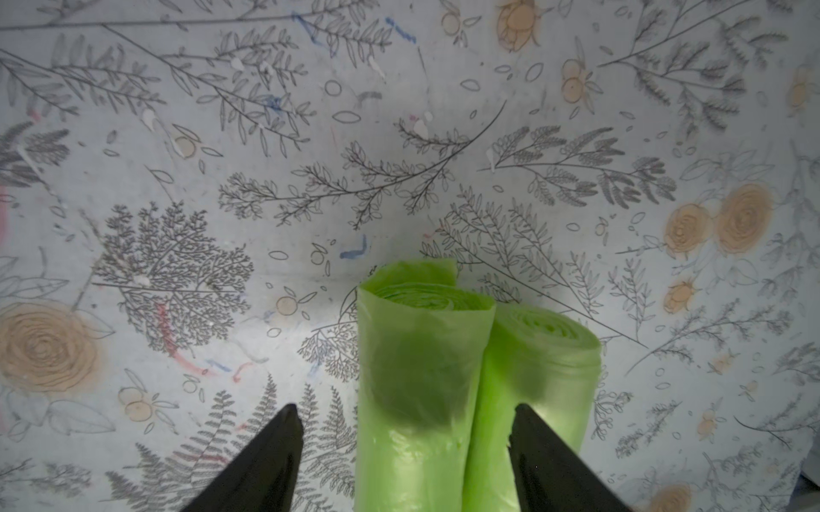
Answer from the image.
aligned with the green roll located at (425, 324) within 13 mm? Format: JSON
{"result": false}
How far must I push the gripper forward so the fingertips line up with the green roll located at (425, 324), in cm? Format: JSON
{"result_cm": 1.4}
